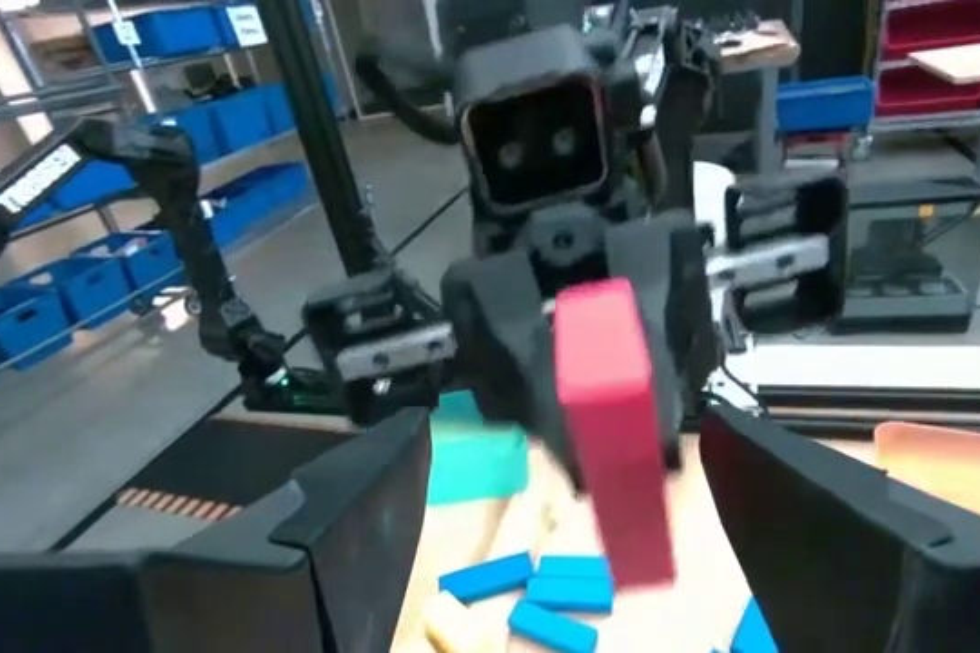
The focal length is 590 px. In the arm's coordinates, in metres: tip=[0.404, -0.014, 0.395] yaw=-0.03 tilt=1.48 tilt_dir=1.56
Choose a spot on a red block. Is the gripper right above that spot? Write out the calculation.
Red block: at (617, 421)
Spot straight below the gripper: (570, 429)
Offset right in the picture ≈ 0.008 m
Offset up in the picture ≈ -0.005 m
Picture right, in the arm's axes = (cos(yaw), sin(yaw)) = (cos(-0.03), sin(-0.03)) = (1.000, -0.030)
Picture up, in the arm's axes = (-sin(yaw), cos(yaw)) = (0.030, 1.000)
Move = offset right * picture right + offset up * picture up = 0.008 * (1.000, -0.030) + (-0.005) * (0.030, 1.000) = (0.008, -0.005) m
Goal = tip + move = (0.404, -0.014) + (0.008, -0.005) = (0.412, -0.019) m
Length of the move = sqrt(0.008^2 + (-0.005)^2) = 0.009 m
Lined up (within 0.02 m)? 0.009 < 0.02, so yes
